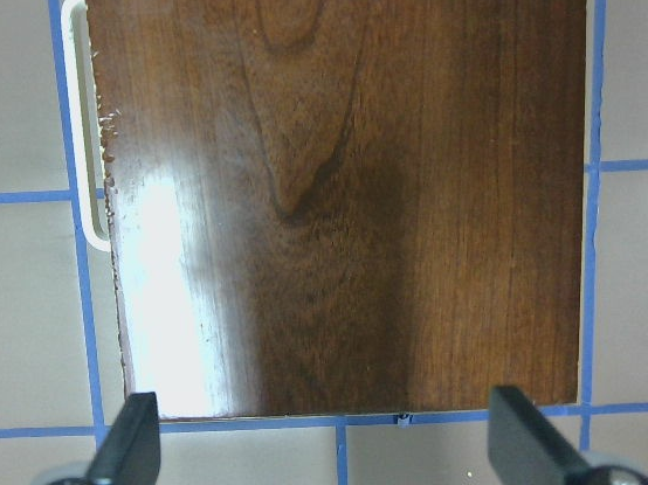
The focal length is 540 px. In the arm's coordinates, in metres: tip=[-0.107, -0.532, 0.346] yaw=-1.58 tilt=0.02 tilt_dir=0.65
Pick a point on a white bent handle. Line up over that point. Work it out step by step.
White bent handle: pixel (75, 6)
Where the gripper would land: (304, 285)
Offset right in the picture ≈ -0.139 m
Offset up in the picture ≈ 0.167 m
Picture right, in the arm's axes = (cos(yaw), sin(yaw)) = (cos(-1.58), sin(-1.58)) = (-0.009, -1.000)
Picture up, in the arm's axes = (-sin(yaw), cos(yaw)) = (1.000, -0.009)
Move = offset right * picture right + offset up * picture up = -0.139 * (-0.009, -1.000) + 0.167 * (1.000, -0.009) = (0.168, 0.137) m
Goal = tip + move = (-0.107, -0.532) + (0.168, 0.137) = (0.061, -0.395) m
Length of the move = sqrt(0.168^2 + 0.137^2) = 0.217 m
Lined up to begin with (within 0.02 m)? 0.217 >= 0.02, so no
